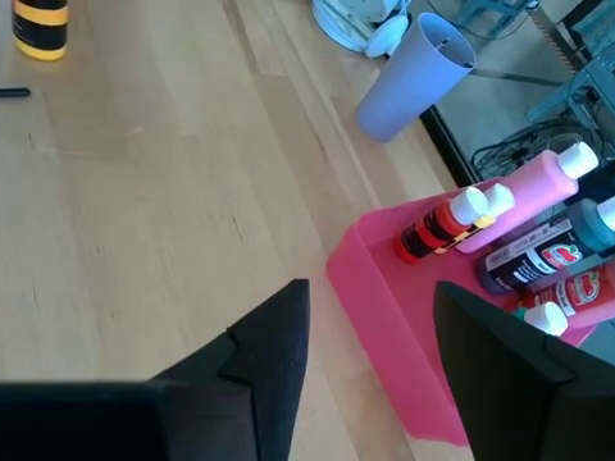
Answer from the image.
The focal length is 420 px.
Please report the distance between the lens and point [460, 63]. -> 0.421 meters
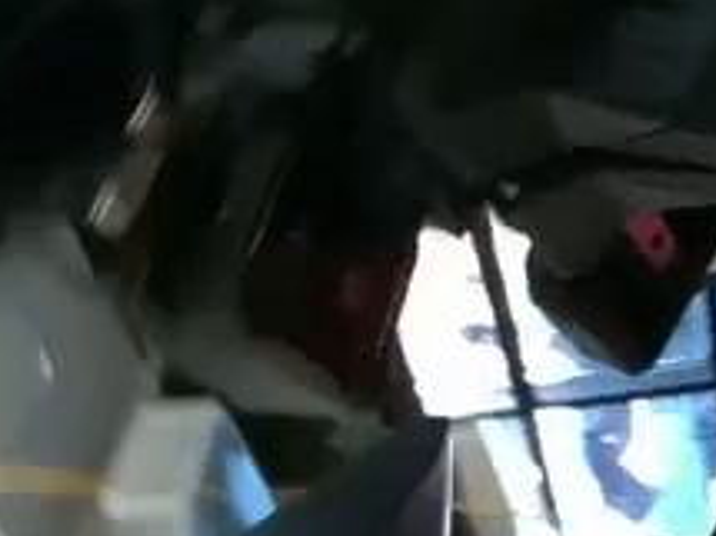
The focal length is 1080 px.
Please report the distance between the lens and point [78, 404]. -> 3.910 meters
